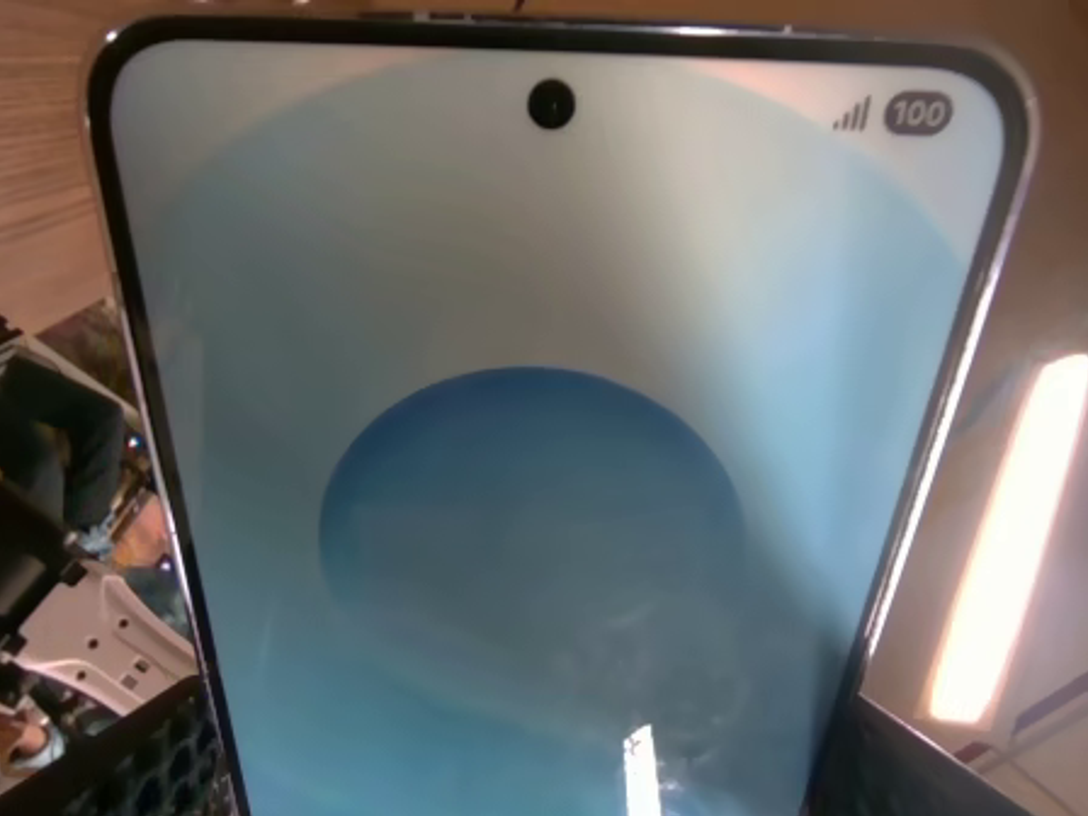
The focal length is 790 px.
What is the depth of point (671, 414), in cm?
7.1
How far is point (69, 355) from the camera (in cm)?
211.5
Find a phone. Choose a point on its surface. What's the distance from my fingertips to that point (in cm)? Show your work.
Where the fingertips would meet: at (518, 718), depth ≈ 9.5 cm
Phone: at (554, 268), depth ≈ 6.6 cm
Forward = object depth - fingertip depth = 6.6 - 9.5 = -2.9 cm
Right of the fingertips ≈ 0.3 cm
Down from the fingertips ≈ -4.8 cm
Total distance = sqrt(forward^2 + right^2 + down^2) = sqrt((-2.9)^2 + 0.3^2 + (-4.8)^2) = 5.6 cm
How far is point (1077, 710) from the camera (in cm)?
251.4
